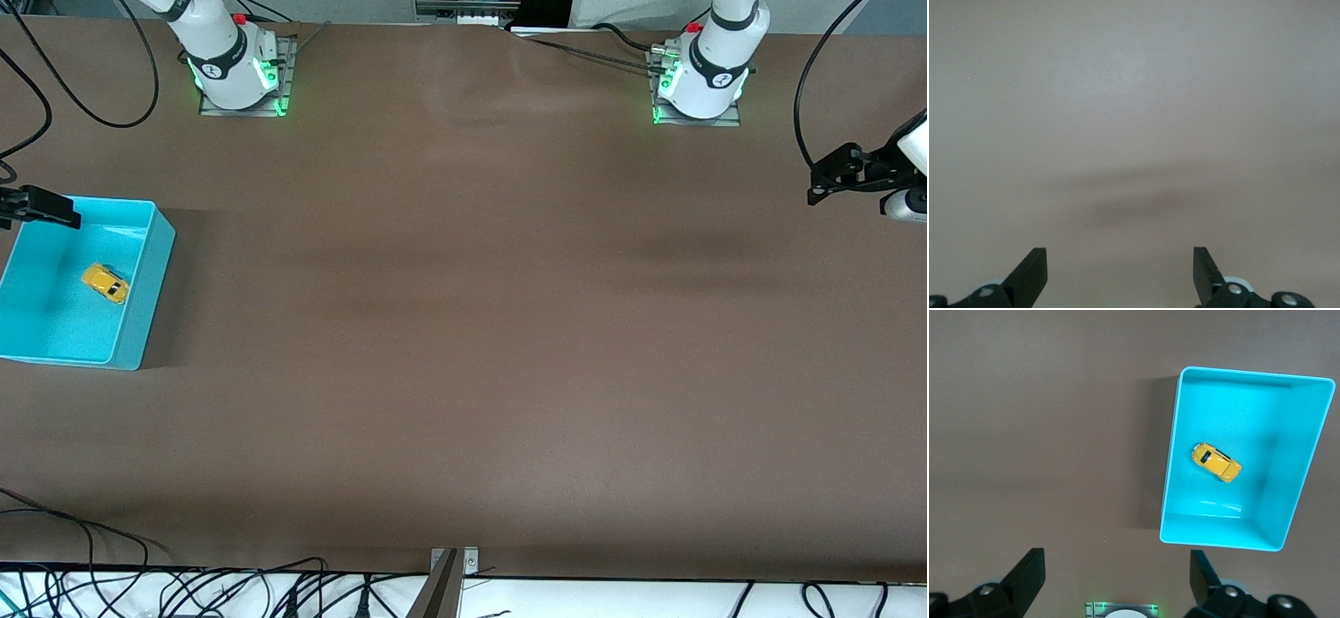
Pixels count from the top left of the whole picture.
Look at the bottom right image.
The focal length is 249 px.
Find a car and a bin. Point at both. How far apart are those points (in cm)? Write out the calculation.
Car: at (1217, 461), depth: about 48.7 cm
Bin: at (1211, 529), depth: about 51.0 cm
Difference across the image: about 13.8 cm
Depth difference = 51.0 - 48.7 = 2.3 cm
Straight-line distance = sqrt(difference across the image^2 + depth difference^2) = sqrt(13.8^2 + 2.3^2) = 14.0 cm
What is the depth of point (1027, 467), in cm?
54.2
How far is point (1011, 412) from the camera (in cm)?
50.5
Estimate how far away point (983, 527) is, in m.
0.596
